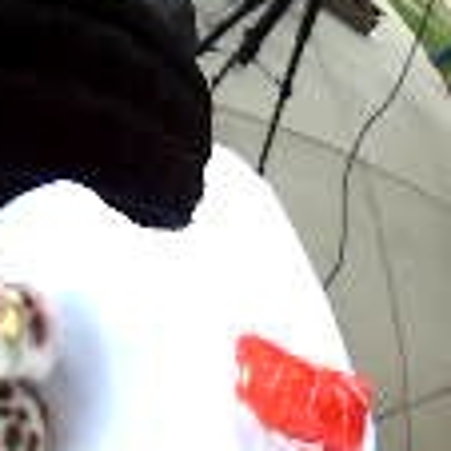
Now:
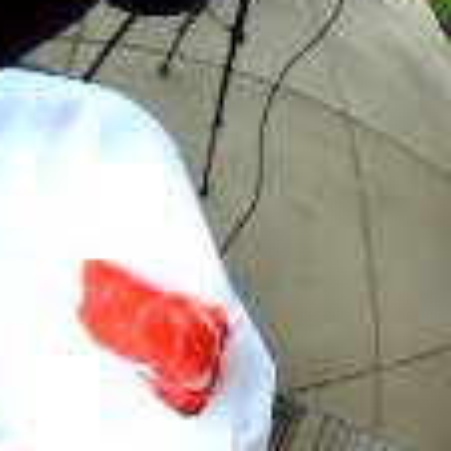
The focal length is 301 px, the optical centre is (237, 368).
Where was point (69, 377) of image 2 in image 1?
out of view
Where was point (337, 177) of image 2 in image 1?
[357, 221]
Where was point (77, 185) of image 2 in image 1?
[216, 252]
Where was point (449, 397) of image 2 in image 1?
out of view
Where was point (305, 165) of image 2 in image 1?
[328, 212]
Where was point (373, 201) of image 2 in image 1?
[390, 242]
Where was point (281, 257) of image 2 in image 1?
hidden
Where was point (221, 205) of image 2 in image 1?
hidden
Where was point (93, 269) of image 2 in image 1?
[248, 345]
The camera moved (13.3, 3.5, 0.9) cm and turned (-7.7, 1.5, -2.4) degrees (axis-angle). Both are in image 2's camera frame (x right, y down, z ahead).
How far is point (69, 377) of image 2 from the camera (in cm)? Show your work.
Same point in image 1: out of view, so can't triangulate
Depth ≈ 26.0 cm
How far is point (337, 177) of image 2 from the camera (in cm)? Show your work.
Same point in image 1: (357, 221)
Lens distortion: too large to triangulate
Depth ≈ 136.1 cm
